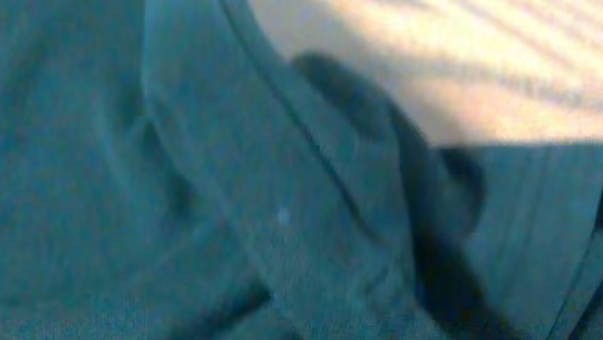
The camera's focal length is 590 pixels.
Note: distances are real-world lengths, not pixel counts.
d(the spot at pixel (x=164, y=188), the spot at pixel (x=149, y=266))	0.024 m
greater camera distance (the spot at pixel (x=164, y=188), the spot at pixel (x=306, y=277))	The spot at pixel (x=164, y=188)
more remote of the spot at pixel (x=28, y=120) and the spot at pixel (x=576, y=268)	The spot at pixel (x=28, y=120)
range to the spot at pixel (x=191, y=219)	0.173 m
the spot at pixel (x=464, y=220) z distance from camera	0.156 m
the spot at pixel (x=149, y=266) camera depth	0.169 m
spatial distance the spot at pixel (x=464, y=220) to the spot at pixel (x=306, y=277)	0.052 m
